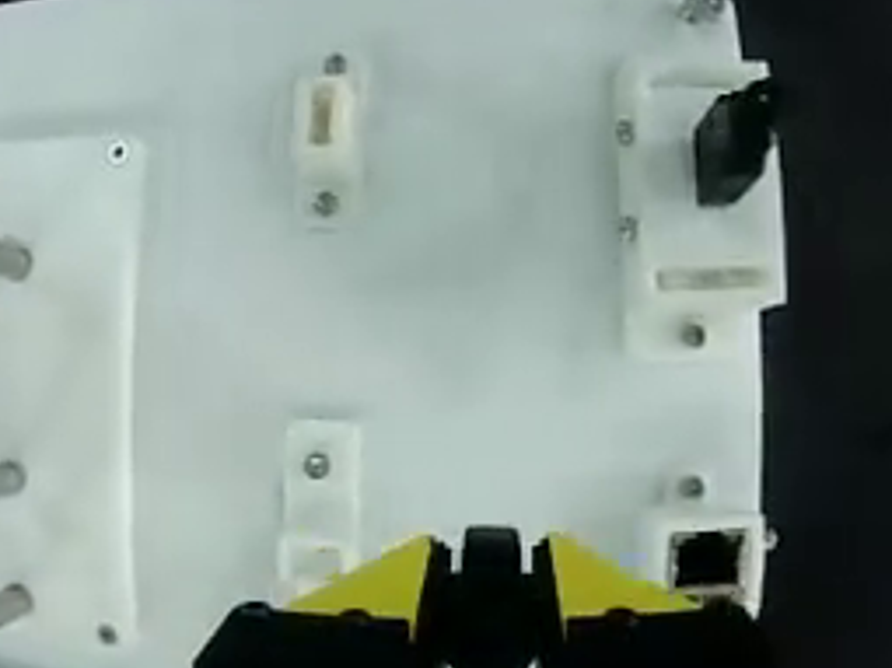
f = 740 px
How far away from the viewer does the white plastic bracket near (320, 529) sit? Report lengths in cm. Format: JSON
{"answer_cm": 14.2}
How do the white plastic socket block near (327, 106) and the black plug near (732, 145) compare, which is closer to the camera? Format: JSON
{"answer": "black plug"}
